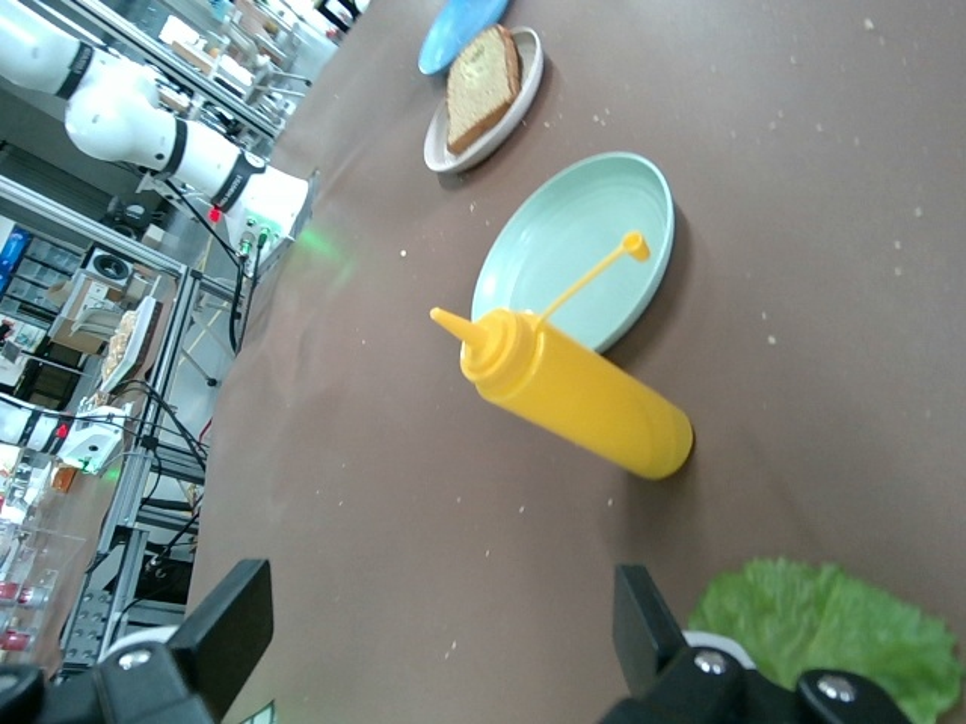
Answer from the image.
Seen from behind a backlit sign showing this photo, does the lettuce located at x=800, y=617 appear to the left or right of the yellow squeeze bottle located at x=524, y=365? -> left
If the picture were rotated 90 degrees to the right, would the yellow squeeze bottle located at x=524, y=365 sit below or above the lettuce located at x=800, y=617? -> above
